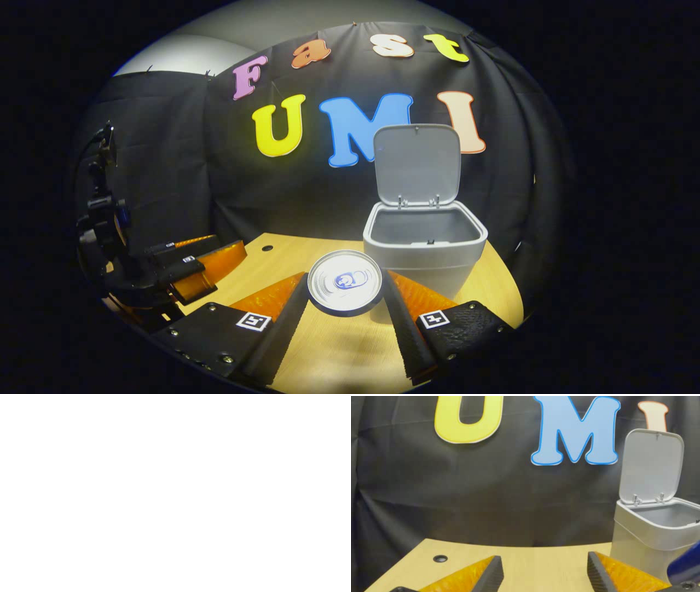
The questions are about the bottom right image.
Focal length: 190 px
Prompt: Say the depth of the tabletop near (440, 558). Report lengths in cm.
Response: Somewhere near 54.1 cm.

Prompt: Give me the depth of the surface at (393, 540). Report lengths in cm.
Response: Depth: 64.1 cm.

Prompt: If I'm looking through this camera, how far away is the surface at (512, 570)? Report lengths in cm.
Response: Approximately 50.1 cm.

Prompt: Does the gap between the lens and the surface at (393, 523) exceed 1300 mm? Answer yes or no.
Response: No

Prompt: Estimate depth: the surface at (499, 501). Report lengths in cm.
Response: Its depth is about 58.1 cm.

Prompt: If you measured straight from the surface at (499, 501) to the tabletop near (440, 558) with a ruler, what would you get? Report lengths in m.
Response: 0.305 m

